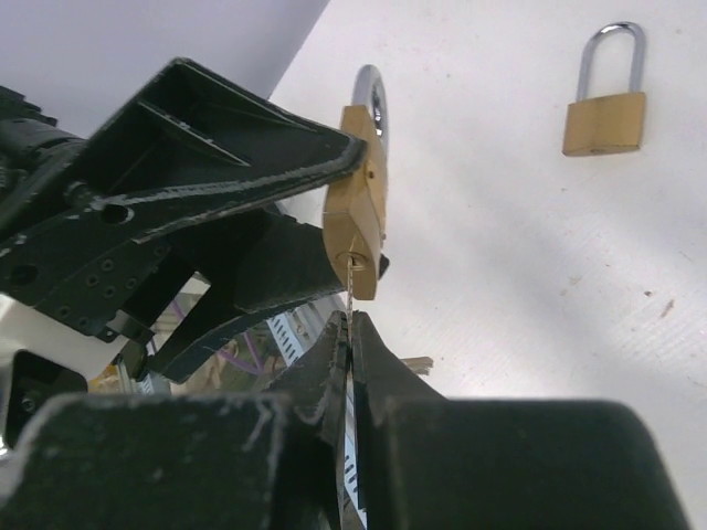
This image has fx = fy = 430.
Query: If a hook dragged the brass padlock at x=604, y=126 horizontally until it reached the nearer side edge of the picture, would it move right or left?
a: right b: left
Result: a
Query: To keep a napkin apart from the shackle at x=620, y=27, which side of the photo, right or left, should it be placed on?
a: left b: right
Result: a
